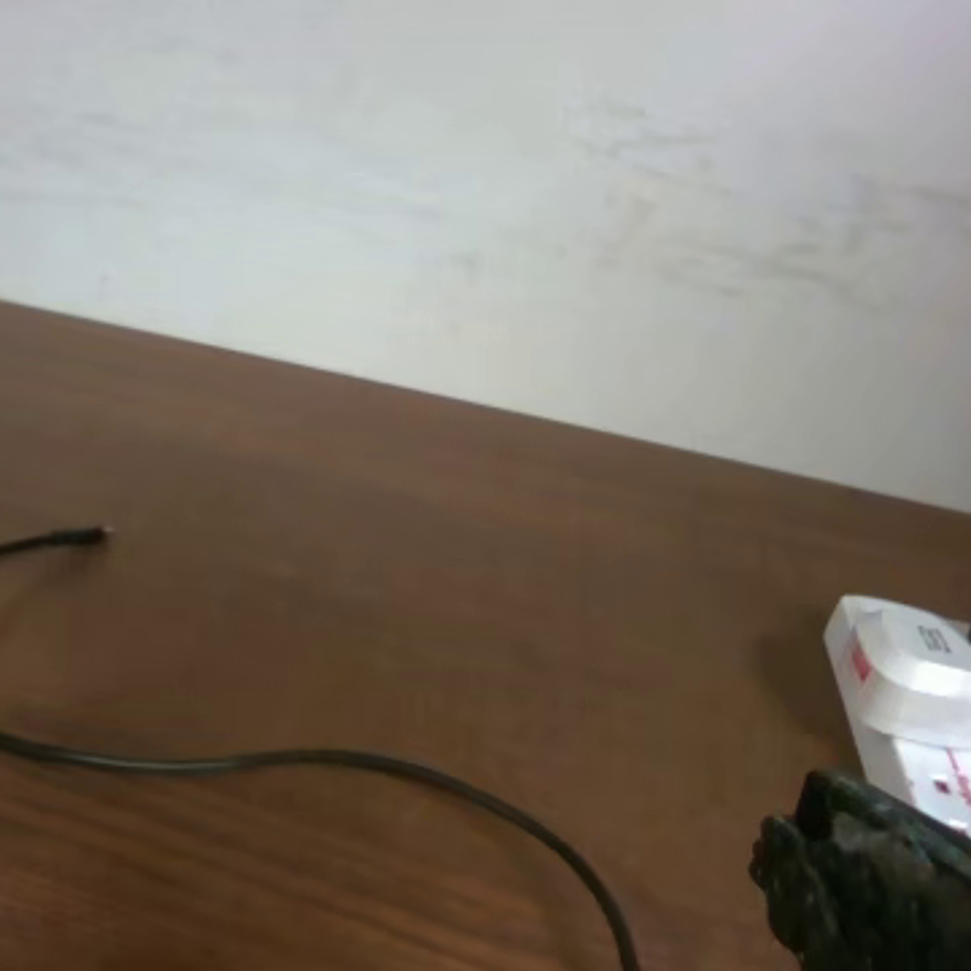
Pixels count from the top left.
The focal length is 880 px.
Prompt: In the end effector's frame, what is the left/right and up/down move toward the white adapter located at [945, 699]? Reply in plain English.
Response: It's 21.0cm to the right and 13.7cm down.

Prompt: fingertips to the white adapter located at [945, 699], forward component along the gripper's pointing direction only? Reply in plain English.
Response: 19.1cm or so.

